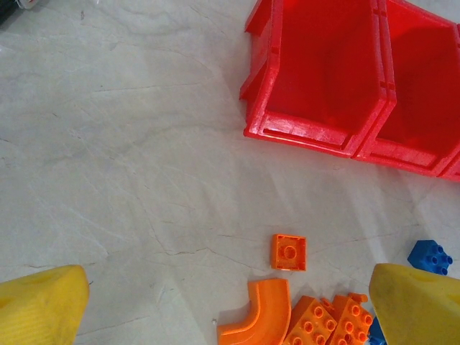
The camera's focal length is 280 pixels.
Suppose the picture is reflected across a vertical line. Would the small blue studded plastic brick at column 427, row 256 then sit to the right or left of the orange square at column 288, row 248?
Left
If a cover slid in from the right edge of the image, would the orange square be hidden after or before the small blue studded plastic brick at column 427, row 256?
After
